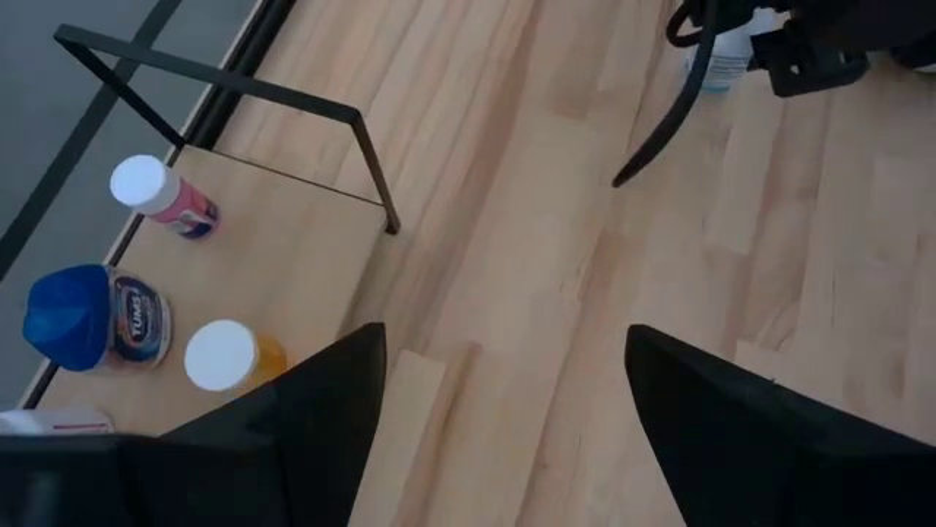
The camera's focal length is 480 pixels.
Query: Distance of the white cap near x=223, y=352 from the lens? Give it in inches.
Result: 11.9
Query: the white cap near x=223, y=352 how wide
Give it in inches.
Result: 1.8
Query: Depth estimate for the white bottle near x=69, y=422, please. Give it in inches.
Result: 12.5
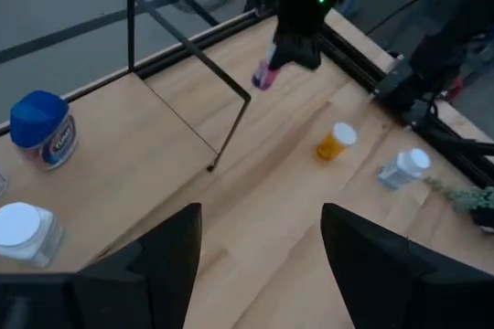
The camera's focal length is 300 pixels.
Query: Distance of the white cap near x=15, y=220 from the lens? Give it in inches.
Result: 10.2
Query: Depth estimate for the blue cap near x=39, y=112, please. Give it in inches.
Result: 11.9
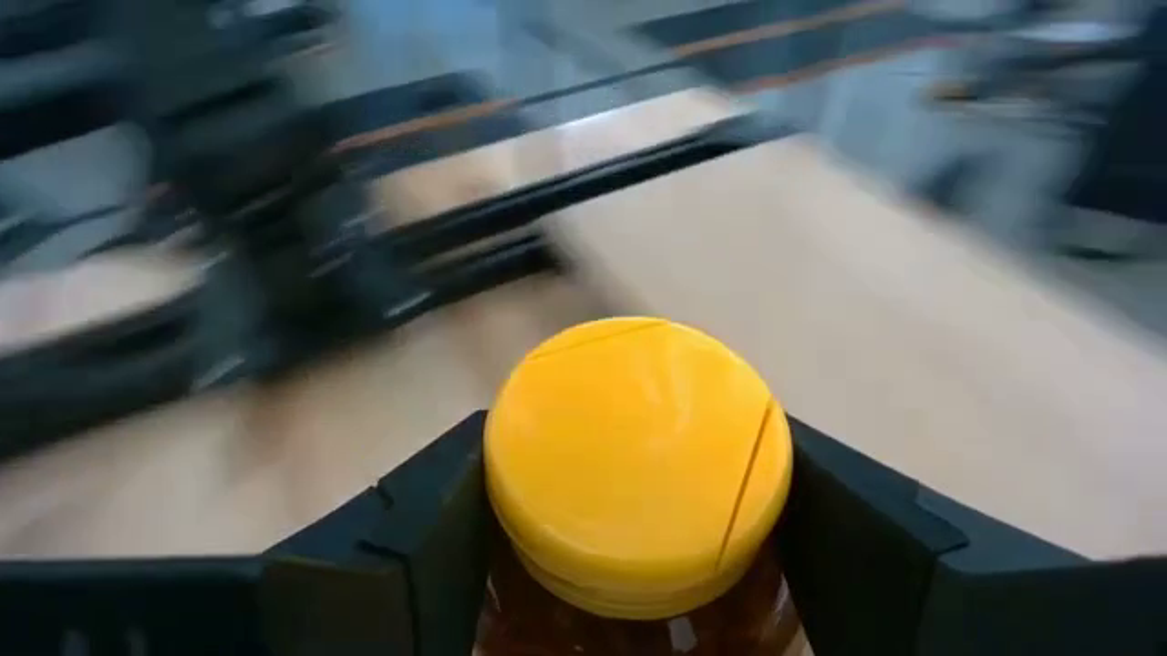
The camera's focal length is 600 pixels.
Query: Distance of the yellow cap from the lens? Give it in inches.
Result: 3.3
